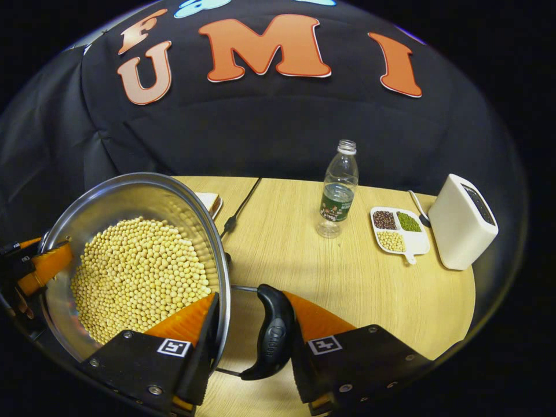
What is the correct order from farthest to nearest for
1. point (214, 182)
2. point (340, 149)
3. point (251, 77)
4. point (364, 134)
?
point (214, 182), point (364, 134), point (251, 77), point (340, 149)

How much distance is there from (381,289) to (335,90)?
0.563 metres

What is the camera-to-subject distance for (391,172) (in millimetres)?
579

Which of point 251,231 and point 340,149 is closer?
point 340,149

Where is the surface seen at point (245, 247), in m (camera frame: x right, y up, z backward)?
(-0.072, -0.099, -0.408)

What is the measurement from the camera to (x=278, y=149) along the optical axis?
23.27 inches

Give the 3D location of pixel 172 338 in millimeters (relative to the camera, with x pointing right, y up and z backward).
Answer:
(-49, -76, -60)

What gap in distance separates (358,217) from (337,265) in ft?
0.558

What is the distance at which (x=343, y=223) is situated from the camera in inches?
15.09

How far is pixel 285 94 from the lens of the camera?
444 mm

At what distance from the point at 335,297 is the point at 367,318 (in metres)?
0.084

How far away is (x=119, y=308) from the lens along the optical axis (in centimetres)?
11.9

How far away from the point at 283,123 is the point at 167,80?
1.434 feet

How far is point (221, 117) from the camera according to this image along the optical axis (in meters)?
0.518

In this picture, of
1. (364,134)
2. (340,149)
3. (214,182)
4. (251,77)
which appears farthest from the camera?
(214,182)

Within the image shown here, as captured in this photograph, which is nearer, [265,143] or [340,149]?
[340,149]

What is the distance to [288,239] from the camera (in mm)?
425

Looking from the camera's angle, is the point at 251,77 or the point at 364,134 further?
the point at 364,134

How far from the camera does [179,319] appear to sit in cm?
8.2

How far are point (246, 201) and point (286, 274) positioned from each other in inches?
10.41

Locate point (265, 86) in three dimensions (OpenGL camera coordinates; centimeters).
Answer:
(-1.7, 40.0, -42.7)

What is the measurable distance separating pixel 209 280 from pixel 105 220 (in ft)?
0.597

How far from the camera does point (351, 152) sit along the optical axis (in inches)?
11.29
